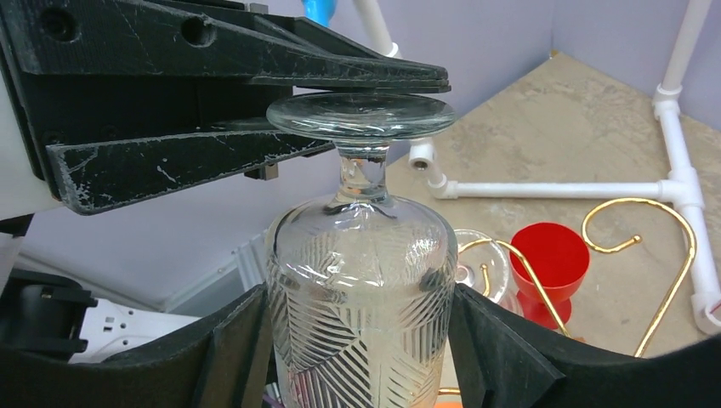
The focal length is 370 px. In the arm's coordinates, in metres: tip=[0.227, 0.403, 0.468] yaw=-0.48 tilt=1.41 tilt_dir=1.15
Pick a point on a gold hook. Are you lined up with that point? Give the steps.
Gold hook: pixel (542, 291)
Spot straight below the gripper: (362, 274)
Error right in the image ≈ 0.096 m
Error up in the image ≈ 0.085 m (measured parallel to the ground, though from here the point appears below the landing spot)
Image right, in the arm's axes = (cos(yaw), sin(yaw)) = (cos(-0.48), sin(-0.48)) = (0.887, -0.462)
Image up, in the arm's axes = (-sin(yaw), cos(yaw)) = (0.462, 0.887)
Move = error right · image right + error up · image up = 0.096 · (0.887, -0.462) + 0.085 · (0.462, 0.887) = (0.124, 0.031) m
New position = tip + move = (0.227, 0.403) + (0.124, 0.031) = (0.351, 0.434) m
Length of the move = √(0.124² + 0.031²) = 0.128 m
Lined up (within 0.02 m)? 0.128 ≥ 0.02, so no
